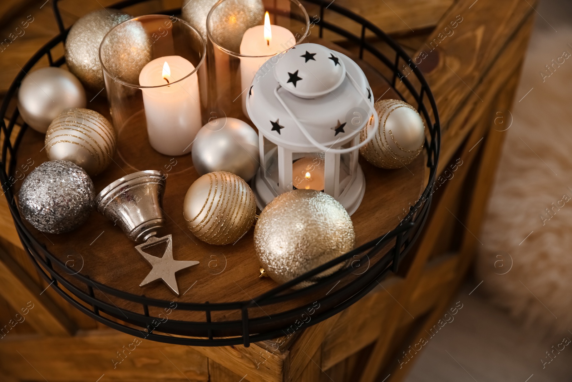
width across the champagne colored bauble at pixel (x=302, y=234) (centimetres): 8
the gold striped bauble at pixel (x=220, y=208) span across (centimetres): 6
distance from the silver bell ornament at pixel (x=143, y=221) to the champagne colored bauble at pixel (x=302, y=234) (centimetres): 14
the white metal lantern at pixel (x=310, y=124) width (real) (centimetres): 10
